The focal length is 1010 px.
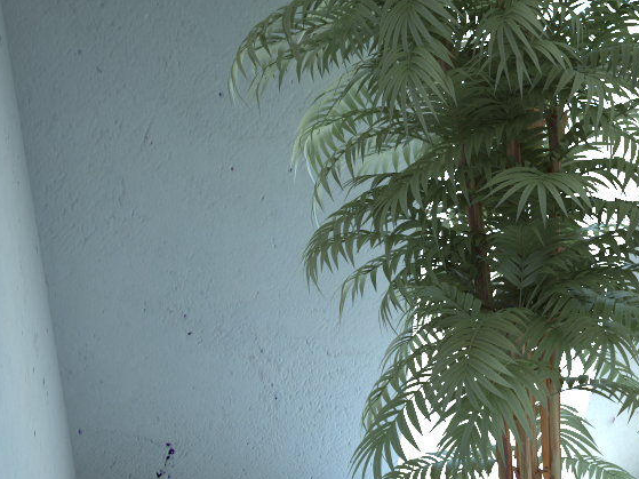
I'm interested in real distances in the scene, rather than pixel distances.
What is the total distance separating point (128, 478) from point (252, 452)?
43 centimetres

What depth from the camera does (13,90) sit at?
102 inches

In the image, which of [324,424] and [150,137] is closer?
[150,137]

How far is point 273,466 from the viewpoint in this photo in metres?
3.49

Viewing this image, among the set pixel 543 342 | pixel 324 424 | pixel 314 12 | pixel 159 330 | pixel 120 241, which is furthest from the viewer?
pixel 324 424

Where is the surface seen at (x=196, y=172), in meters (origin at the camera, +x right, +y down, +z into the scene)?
(-0.34, -0.19, 2.83)

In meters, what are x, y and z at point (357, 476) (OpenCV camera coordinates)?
(0.13, 0.85, 3.57)

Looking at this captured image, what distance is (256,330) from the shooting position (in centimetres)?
316

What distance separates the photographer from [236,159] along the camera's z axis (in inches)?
111

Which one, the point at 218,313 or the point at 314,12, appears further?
the point at 218,313

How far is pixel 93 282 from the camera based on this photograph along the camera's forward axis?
2.98 metres

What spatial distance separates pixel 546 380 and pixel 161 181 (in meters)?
1.34

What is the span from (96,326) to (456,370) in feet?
5.85

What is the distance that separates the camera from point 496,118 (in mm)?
1898

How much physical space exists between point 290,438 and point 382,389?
1397 millimetres

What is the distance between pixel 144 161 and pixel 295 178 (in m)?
0.42

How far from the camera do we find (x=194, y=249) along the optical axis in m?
2.97

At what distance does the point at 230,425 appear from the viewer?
3.36m

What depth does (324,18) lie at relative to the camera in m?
2.31

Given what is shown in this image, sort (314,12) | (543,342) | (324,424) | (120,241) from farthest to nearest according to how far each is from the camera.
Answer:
(324,424), (120,241), (314,12), (543,342)

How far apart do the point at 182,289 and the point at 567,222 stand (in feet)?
4.41

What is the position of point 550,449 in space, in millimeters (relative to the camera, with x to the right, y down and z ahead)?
(438, 399, 1899)
